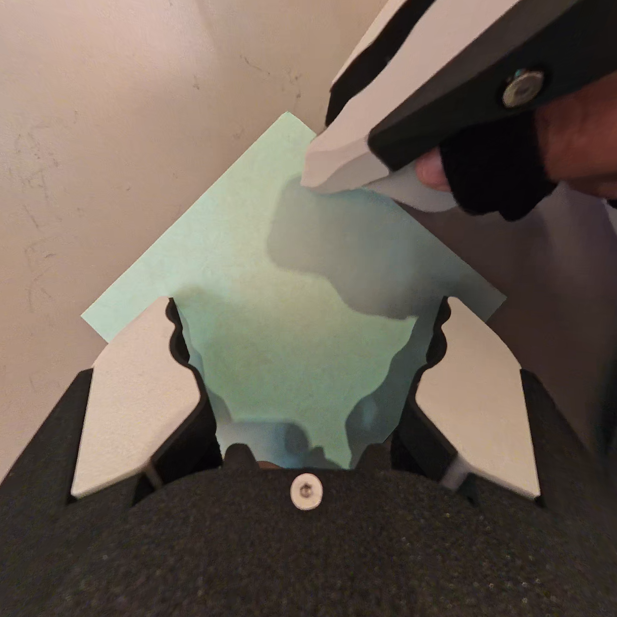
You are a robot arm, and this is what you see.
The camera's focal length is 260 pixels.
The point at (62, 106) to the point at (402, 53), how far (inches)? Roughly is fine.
7

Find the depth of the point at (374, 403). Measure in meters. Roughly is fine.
0.13

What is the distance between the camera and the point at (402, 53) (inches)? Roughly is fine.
3

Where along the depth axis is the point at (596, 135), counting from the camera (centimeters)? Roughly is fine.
6

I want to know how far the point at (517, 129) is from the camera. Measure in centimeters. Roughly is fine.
7

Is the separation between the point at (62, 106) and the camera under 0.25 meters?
Yes

